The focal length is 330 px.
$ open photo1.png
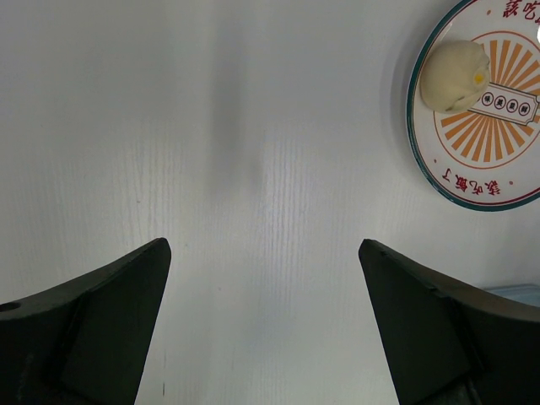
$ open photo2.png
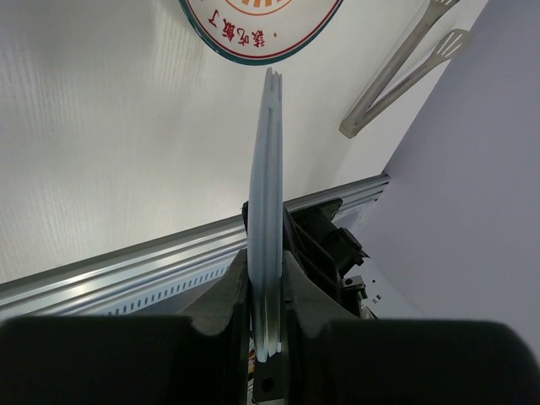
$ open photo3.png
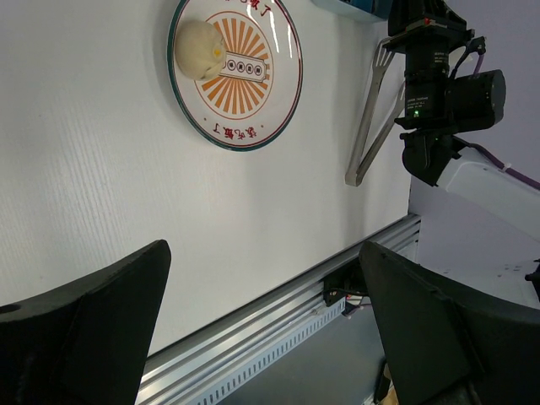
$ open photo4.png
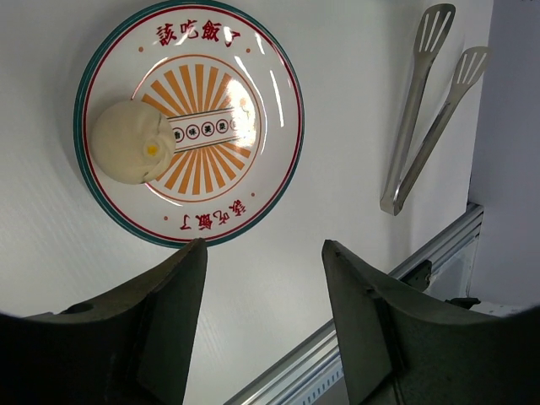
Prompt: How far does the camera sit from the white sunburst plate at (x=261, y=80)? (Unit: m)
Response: 0.297 m.

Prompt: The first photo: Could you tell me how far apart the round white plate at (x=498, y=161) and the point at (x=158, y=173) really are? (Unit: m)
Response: 0.326 m.

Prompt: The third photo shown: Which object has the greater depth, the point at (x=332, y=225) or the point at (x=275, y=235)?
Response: The point at (x=332, y=225).

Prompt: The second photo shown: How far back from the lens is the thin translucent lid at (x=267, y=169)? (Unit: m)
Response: 0.111 m.

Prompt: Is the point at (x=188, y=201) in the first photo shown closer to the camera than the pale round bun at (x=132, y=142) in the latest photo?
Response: Nope.

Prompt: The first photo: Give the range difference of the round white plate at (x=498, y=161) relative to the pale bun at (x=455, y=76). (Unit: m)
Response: 0.065 m.

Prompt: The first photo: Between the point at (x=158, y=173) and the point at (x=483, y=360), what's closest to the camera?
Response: The point at (x=483, y=360).

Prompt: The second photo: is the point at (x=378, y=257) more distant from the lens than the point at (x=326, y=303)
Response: Yep.

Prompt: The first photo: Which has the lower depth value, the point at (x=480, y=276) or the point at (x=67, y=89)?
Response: The point at (x=67, y=89).

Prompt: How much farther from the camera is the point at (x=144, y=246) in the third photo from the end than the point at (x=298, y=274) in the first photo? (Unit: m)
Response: 0.102 m.

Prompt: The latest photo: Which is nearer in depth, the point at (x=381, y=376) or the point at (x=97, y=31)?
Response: The point at (x=381, y=376).

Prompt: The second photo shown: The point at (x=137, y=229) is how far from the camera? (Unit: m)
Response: 0.396 m.

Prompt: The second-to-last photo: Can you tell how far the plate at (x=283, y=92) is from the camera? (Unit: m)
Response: 0.459 m.

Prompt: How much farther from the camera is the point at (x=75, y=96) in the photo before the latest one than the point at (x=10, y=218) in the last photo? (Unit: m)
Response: 0.077 m.

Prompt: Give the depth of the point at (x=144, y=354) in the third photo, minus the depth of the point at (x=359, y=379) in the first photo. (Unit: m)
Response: -0.247 m.

